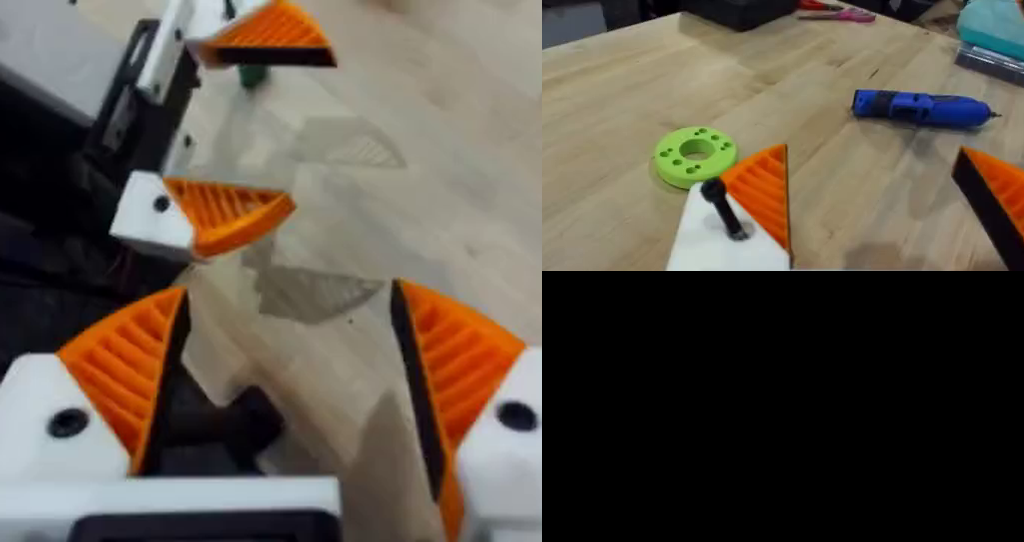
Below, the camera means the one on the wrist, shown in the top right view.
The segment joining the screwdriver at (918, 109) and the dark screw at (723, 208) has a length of 450 mm.
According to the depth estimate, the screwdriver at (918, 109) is 518 mm from the camera.
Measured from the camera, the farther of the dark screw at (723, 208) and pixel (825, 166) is pixel (825, 166).
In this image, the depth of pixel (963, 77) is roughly 701 mm.
